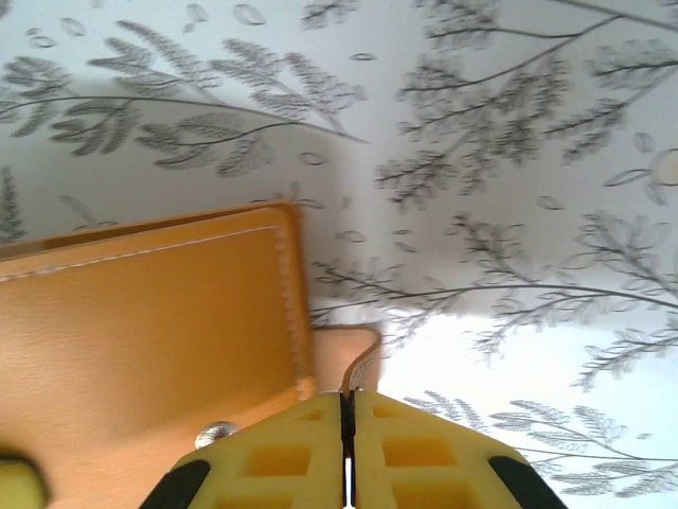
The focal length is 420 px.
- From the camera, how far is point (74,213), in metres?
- approximately 0.124 metres
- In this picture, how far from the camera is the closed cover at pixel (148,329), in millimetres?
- approximately 89 millimetres
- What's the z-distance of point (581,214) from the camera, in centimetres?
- approximately 10.3 centimetres
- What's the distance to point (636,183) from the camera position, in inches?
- approximately 3.9 inches
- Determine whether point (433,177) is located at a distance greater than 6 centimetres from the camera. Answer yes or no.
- yes
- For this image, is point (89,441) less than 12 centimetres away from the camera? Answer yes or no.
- yes
